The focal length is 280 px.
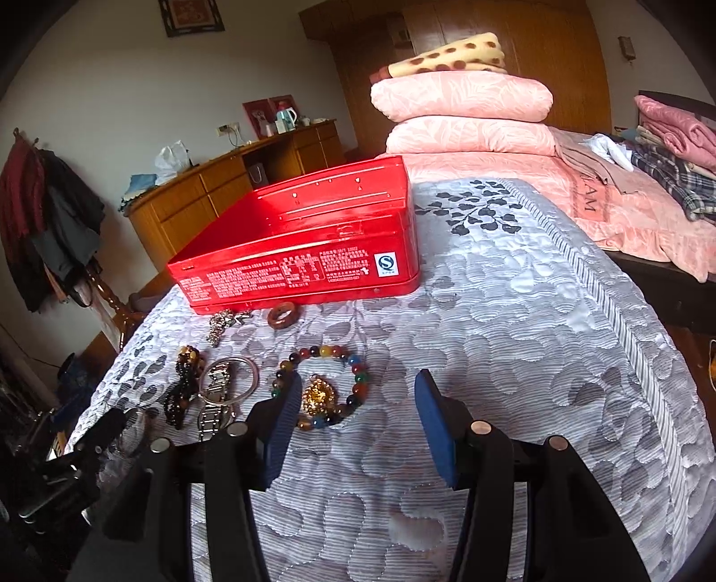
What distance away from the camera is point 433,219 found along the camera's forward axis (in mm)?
311

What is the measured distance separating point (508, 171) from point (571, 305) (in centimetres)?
66.0

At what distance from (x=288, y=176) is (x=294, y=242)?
7.893ft

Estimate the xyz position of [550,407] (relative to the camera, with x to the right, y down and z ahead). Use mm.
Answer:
(102, 54, 113)

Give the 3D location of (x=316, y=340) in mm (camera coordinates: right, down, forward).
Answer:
(-31, 26, 199)

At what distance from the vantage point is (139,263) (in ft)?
4.781

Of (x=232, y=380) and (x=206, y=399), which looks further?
(x=232, y=380)

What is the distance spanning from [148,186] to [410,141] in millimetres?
1555

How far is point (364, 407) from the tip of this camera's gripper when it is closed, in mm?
29

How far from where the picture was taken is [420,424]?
0.131 meters

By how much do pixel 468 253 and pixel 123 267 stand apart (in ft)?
6.673

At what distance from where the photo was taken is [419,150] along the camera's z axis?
2.839 ft

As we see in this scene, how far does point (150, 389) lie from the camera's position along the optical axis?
193mm

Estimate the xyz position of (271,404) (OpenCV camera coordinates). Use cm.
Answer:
(-3.1, 3.6, 9.2)

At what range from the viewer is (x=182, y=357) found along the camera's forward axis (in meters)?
0.198

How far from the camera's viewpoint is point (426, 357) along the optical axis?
0.164m

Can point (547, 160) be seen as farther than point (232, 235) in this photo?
Yes

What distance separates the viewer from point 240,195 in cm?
167.9

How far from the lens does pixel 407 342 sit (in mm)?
176

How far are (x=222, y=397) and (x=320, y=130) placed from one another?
2832 mm

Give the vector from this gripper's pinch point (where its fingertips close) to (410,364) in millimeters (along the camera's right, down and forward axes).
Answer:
(31, 0, 35)

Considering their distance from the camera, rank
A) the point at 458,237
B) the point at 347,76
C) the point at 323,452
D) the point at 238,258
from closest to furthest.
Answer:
1. the point at 323,452
2. the point at 238,258
3. the point at 458,237
4. the point at 347,76

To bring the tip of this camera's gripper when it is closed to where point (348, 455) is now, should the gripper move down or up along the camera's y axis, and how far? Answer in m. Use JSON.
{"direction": "down", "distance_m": 0.041}

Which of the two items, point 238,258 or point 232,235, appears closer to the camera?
point 238,258

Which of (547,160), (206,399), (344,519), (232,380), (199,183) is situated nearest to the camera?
(344,519)

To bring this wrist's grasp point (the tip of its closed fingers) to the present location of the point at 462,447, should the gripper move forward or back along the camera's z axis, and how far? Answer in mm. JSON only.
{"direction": "back", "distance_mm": 60}

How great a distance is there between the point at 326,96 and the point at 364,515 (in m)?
4.131
